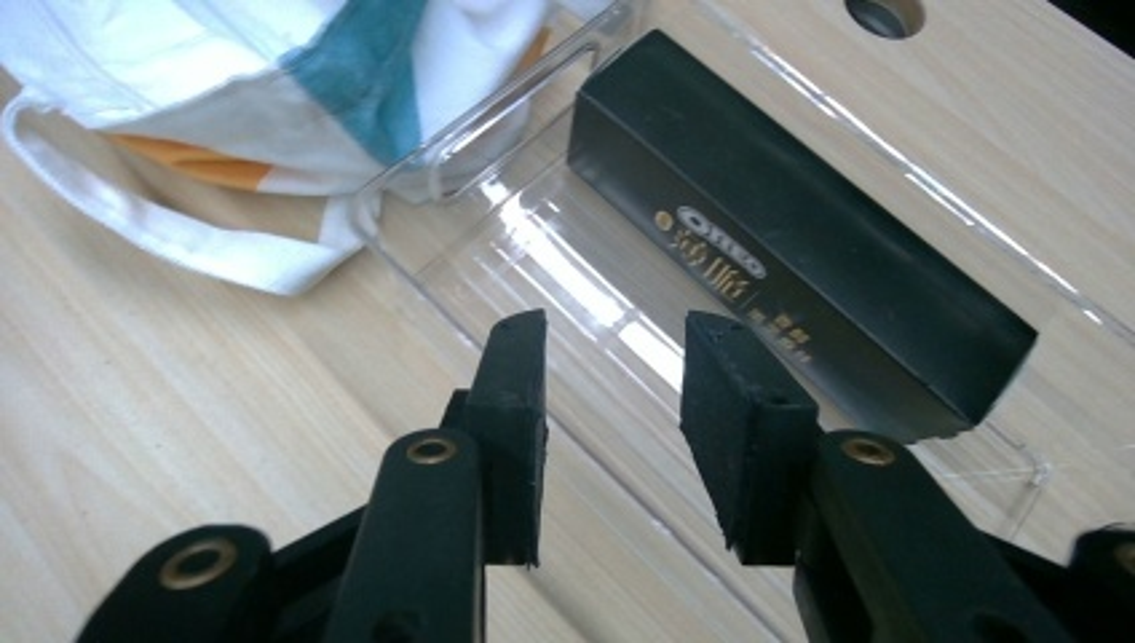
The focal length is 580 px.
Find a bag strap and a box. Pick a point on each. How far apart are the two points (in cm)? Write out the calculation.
Bag strap: pixel (277, 263), depth: about 22.6 cm
Box: pixel (884, 325), depth: about 20.0 cm
Difference across the image: about 22.4 cm
Depth difference = 22.6 - 20.0 = 2.6 cm
Straight-line distance = sqrt(difference across the image^2 + depth difference^2) = sqrt(22.4^2 + 2.6^2) = 22.6 cm
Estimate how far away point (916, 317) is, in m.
0.202
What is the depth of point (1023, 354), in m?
0.200
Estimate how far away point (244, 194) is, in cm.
25.8
